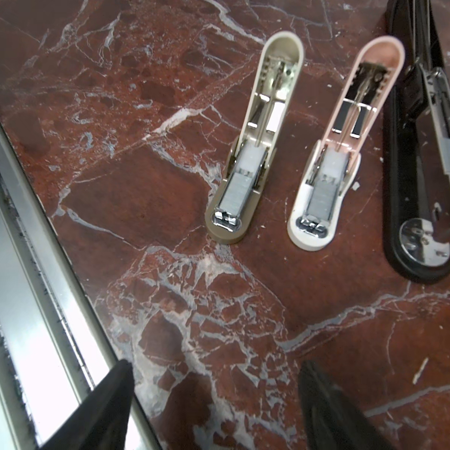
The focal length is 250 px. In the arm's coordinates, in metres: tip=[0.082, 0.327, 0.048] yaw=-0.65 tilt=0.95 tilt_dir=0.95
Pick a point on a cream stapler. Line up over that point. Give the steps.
Cream stapler: pixel (228, 214)
Where the gripper would land: (214, 370)
Error right in the picture ≈ 0.010 m
Error up in the picture ≈ 0.076 m
Picture right, in the arm's axes = (cos(yaw), sin(yaw)) = (cos(-0.65), sin(-0.65)) = (0.796, -0.605)
Picture up, in the arm's axes = (-sin(yaw), cos(yaw)) = (0.605, 0.796)
Move = error right × picture right + error up × picture up = 0.010 × (0.796, -0.605) + 0.076 × (0.605, 0.796) = (0.054, 0.054) m
New position = tip + move = (0.082, 0.327) + (0.054, 0.054) = (0.136, 0.381) m
Length of the move = √(0.054² + 0.054²) = 0.076 m
Already lined up (within 0.02 m)? 0.076 ≥ 0.02, so no
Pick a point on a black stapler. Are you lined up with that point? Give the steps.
Black stapler: pixel (436, 216)
Where the gripper would land: (214, 370)
Error right in the picture ≈ 0.122 m
Error up in the picture ≈ 0.068 m
Picture right, in the arm's axes = (cos(yaw), sin(yaw)) = (cos(-0.65), sin(-0.65)) = (0.796, -0.605)
Picture up, in the arm's axes = (-sin(yaw), cos(yaw)) = (0.605, 0.796)
Move = error right × picture right + error up × picture up = 0.122 × (0.796, -0.605) + 0.068 × (0.605, 0.796) = (0.138, -0.020) m
New position = tip + move = (0.082, 0.327) + (0.138, -0.020) = (0.220, 0.307) m
Length of the move = √(0.138² + (-0.020)²) = 0.139 m
Lined up (within 0.02 m)? 0.139 ≥ 0.02, so no
